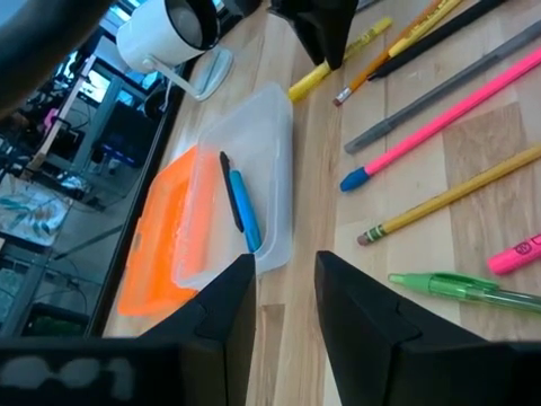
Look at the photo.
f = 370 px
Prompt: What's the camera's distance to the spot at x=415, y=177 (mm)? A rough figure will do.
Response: 261

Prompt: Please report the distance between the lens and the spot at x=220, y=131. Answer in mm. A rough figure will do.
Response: 466

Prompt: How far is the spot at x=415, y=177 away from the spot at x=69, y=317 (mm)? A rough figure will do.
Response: 2886

